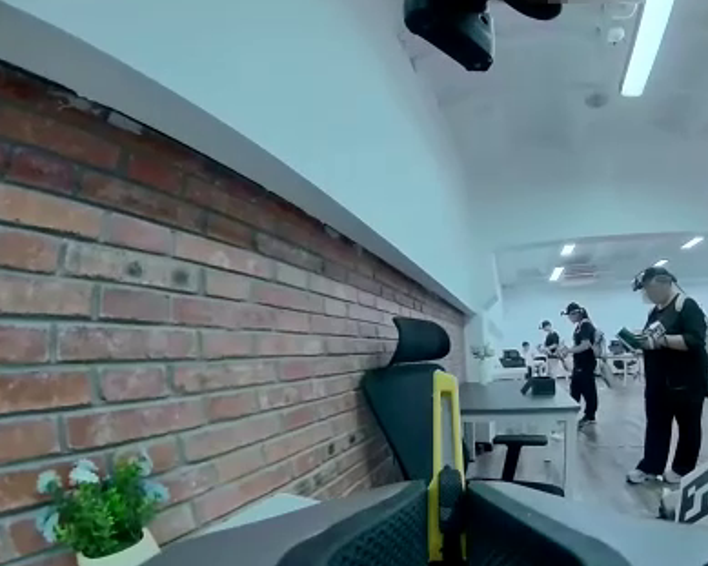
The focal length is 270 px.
Give the depth of the upright yellow strip at <441, 459> relative to the camera. Answer in meters. Answer: That's 0.10 m.
Give the depth of pixel <412, 126> relative to the camera. Answer in meters. Answer: That's 1.53 m.
Give the depth of pixel <550, 290> relative to the camera. Answer in meters. Answer: That's 4.11 m.
Give the depth of pixel <354, 224> relative to the camera. Answer in meters. Answer: That's 0.88 m.
Give the depth of pixel <417, 226> relative to the camera. Answer in meters. Answer: That's 1.32 m.
Give the depth of pixel <414, 357> relative to the camera. Answer in meters. Answer: That's 1.01 m.
Depth of pixel <592, 135> from the viewer, in meters? Answer: Roughly 2.27 m from the viewpoint.
